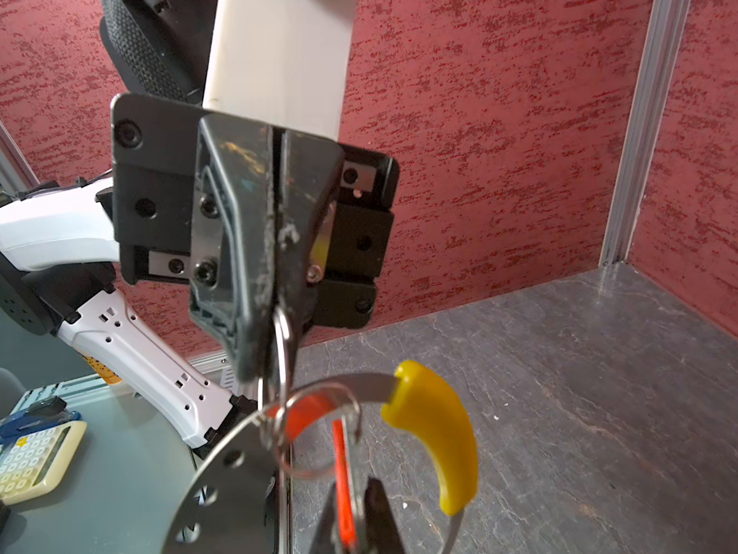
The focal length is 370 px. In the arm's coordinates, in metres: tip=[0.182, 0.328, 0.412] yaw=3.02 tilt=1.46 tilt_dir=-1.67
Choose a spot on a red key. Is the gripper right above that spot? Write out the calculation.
Red key: at (344, 516)
Going straight down, the gripper lands at: (344, 505)
Offset right in the image ~ 0.003 m
Offset up in the image ~ -0.010 m
Image right, in the arm's axes = (cos(yaw), sin(yaw)) = (cos(3.02), sin(3.02)) = (-0.993, 0.121)
Image up, in the arm's axes = (-sin(yaw), cos(yaw)) = (-0.121, -0.993)
Move = offset right * image right + offset up * image up = 0.003 * (-0.993, 0.121) + (-0.010) * (-0.121, -0.993) = (-0.002, 0.010) m
New position = tip + move = (0.182, 0.328) + (-0.002, 0.010) = (0.180, 0.338) m
Distance to move = sqrt((-0.002)**2 + 0.010**2) = 0.010 m
Lined up (within 0.02 m)? 0.010 < 0.02, so yes
